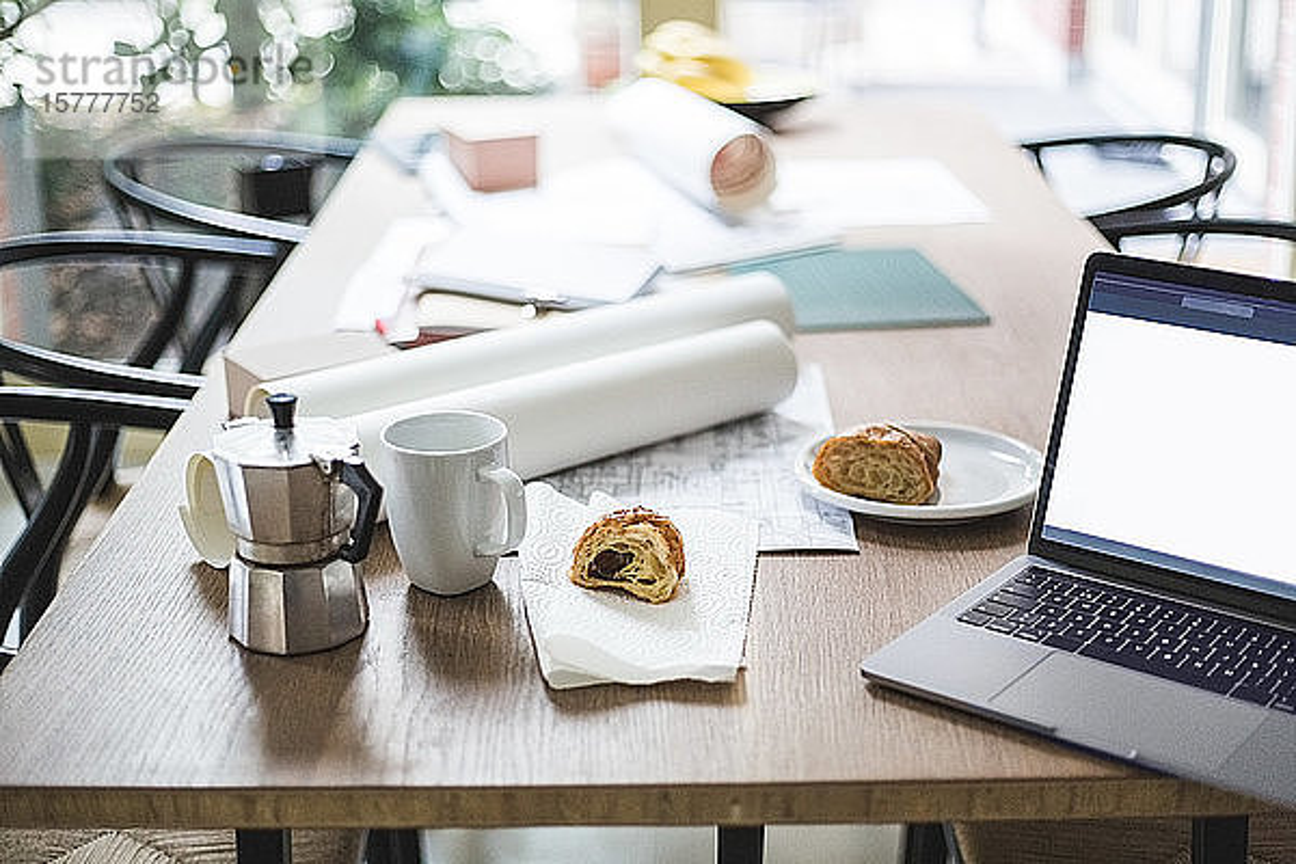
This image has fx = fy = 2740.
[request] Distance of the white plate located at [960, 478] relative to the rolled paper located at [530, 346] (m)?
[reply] Around 0.34 m.
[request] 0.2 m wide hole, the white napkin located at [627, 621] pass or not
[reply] Yep.
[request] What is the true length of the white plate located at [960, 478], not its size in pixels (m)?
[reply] 0.17 m or so.
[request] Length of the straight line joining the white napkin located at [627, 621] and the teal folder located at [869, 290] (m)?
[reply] I'd say 0.81 m.
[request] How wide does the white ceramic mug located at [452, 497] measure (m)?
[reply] The white ceramic mug located at [452, 497]: about 0.08 m.
